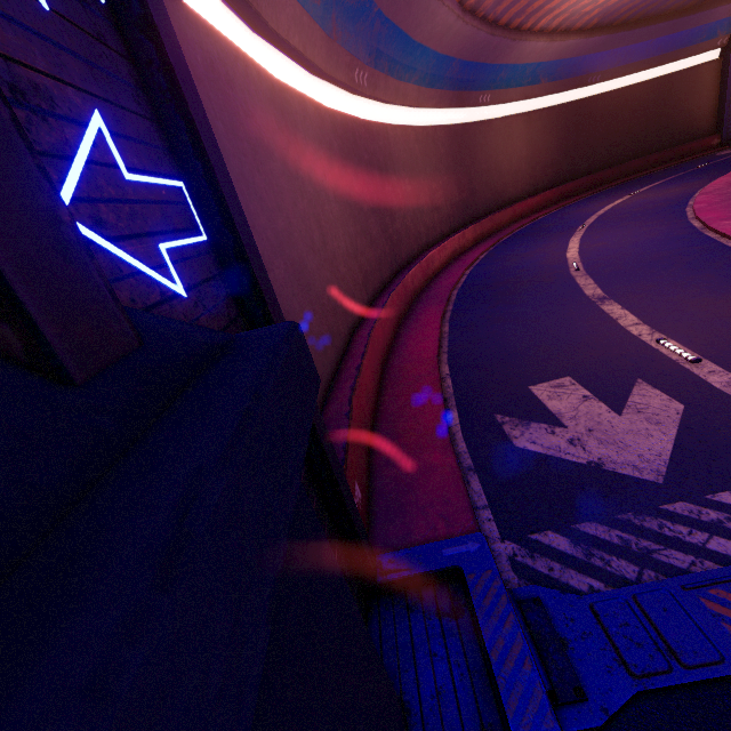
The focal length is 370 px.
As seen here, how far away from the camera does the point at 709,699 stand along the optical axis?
3195 millimetres

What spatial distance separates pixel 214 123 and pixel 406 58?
52.9ft

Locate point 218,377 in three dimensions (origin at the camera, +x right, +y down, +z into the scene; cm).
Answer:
(-59, 5, 146)

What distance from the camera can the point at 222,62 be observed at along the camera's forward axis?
5762 mm

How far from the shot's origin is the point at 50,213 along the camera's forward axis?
3.86 ft

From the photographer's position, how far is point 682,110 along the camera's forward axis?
1388 inches

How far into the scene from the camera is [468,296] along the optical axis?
15609 millimetres

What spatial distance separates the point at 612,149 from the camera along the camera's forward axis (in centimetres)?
3491

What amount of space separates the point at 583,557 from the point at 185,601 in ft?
17.4

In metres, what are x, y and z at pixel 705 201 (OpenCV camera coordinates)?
(17.14, -8.27, 18.44)

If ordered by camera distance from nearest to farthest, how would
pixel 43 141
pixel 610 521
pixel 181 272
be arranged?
pixel 43 141, pixel 181 272, pixel 610 521

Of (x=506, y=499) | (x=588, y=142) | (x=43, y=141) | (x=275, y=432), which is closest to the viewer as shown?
(x=275, y=432)

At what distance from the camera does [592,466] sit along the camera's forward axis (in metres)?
5.80

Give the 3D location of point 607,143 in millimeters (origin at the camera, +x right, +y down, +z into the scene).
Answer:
(22802, -20970, 34500)

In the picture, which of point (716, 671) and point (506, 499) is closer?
point (716, 671)

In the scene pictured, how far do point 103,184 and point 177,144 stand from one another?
1.10 m

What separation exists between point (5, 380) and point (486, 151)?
3203 cm

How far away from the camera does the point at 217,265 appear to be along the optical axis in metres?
2.90

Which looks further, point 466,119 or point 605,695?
point 466,119

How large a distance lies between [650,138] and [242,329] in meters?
48.7

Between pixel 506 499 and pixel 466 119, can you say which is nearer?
pixel 506 499

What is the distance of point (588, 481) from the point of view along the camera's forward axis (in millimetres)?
5566

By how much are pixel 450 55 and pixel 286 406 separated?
81.8ft
